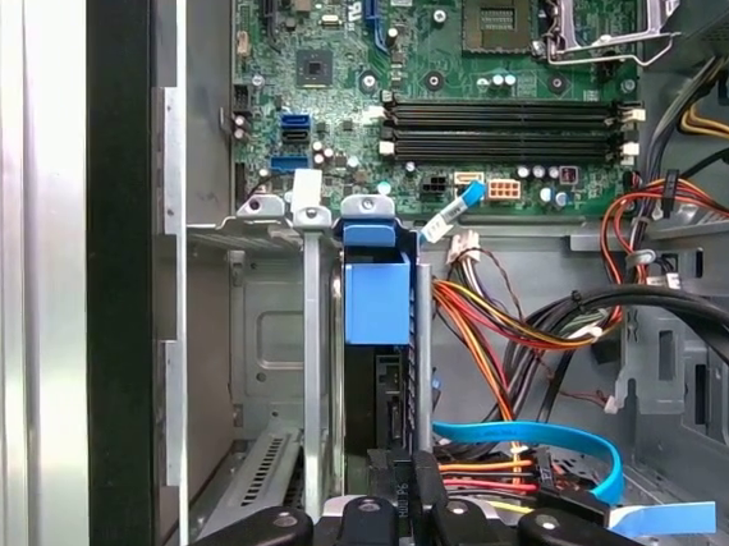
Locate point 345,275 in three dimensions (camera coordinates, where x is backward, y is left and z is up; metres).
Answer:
(-0.164, 0.006, -0.001)

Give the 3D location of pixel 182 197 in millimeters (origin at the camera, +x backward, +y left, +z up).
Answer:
(-153, 55, 23)

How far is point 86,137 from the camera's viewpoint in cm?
14.5

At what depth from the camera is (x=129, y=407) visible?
145 mm

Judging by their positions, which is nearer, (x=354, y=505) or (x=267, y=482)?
(x=354, y=505)

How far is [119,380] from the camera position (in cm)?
14.5

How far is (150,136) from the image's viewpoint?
14.7 cm

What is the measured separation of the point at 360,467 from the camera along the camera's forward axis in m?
0.167

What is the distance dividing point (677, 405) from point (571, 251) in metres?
0.105

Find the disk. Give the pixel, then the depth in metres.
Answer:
[379,393], 0.167 metres

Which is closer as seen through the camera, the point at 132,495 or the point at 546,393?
the point at 132,495

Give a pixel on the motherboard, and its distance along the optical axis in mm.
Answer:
[471, 78], 303 mm

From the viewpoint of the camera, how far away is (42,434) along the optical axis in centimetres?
31.8

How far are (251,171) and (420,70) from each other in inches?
4.63

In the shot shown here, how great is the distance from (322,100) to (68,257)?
188mm

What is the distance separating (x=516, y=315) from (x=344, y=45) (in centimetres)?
19.5

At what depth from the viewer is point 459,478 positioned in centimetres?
16.2

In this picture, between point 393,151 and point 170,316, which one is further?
point 393,151

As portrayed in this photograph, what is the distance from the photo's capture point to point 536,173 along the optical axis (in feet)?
0.963

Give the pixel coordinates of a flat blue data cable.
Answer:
(559, 444)

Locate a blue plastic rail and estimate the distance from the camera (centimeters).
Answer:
[379,293], 16.3 centimeters
